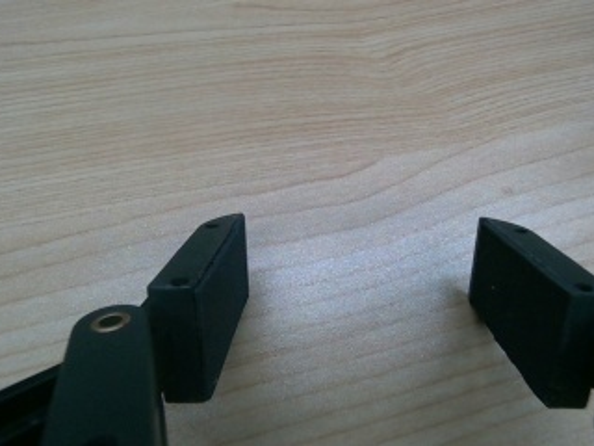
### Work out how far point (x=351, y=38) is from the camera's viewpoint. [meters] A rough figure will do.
Looks like 0.16m.

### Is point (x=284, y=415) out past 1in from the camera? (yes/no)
Yes

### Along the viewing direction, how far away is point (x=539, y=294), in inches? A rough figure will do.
Roughly 3in from the viewpoint.

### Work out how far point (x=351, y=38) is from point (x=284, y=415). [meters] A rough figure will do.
About 0.14m apart.

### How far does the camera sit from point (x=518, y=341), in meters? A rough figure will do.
Somewhere near 0.07m.

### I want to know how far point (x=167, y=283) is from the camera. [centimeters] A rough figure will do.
About 7cm.

